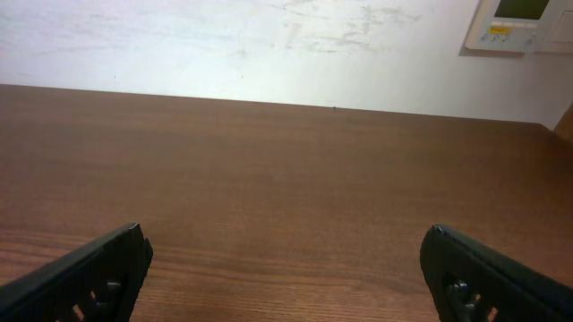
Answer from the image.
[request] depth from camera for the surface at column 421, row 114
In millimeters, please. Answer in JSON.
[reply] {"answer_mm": 627}
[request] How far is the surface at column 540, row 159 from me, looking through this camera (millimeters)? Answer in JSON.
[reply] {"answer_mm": 502}
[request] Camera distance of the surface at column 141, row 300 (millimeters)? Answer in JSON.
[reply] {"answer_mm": 248}
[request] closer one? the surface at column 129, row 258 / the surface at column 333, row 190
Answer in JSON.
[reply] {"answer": "surface at column 129, row 258"}
